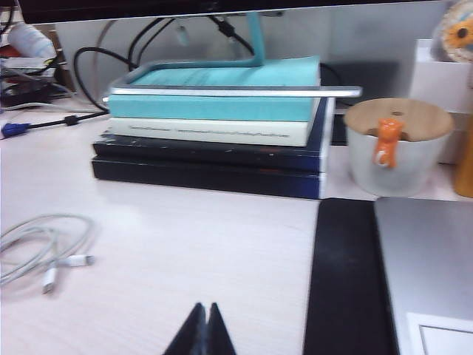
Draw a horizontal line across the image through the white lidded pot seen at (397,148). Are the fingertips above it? No.
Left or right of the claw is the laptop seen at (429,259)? Right for the laptop seen at (429,259).
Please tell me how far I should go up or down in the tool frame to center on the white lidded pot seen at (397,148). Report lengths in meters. It's 0.062 m down in the gripper's frame.
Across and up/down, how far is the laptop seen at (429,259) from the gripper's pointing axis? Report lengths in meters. Go 0.153 m right and 0.111 m down.
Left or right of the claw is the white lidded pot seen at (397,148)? Right for the white lidded pot seen at (397,148).
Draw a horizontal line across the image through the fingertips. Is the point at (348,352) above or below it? In the image, the point at (348,352) is below the fingertips.
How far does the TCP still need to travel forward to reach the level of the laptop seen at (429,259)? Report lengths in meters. Approximately 0.132 m.
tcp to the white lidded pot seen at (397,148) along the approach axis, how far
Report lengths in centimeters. Approximately 22.6 cm.
